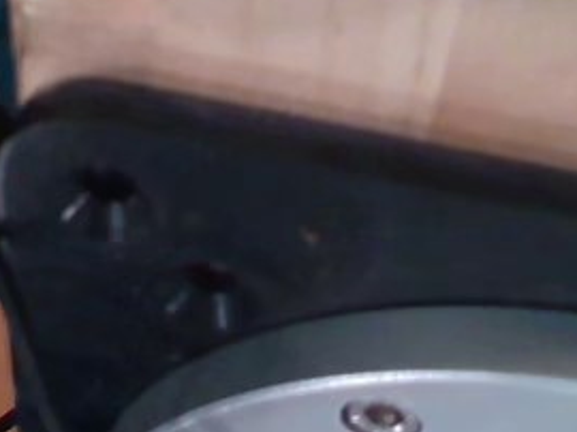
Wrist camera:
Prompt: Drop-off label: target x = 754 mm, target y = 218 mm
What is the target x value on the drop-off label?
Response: The target x value is 754 mm.

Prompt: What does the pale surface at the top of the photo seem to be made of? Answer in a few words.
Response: Wood, by its look.

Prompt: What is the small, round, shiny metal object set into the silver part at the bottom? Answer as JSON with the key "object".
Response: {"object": "screw"}

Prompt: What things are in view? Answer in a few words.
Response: A black plate with holes, a silver round part, a screw and a pale wood-like surface.

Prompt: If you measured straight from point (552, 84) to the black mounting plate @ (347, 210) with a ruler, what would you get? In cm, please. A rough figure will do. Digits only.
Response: 2

